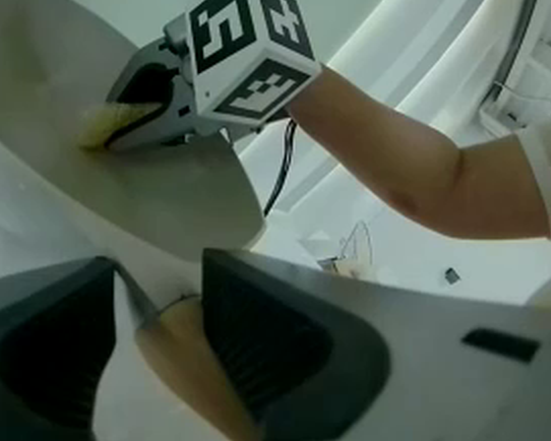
From the camera, how far is pixel <163, 145>?
=> 246 mm.
Give me the range from the camera to pixel <222, 110>.
=> 187 mm.
Is pixel <350, 124> less than 470 mm away from where the picture was taken? Return a boolean.
=> True
Which of pixel <94, 76> and pixel <436, 118> is the camera farther from?
=> Pixel <436, 118>.
What's the camera's distance to pixel <153, 346>?
=> 108 mm.
What distance is there between pixel <94, 76> and pixel <222, 110>?
=> 188 mm.
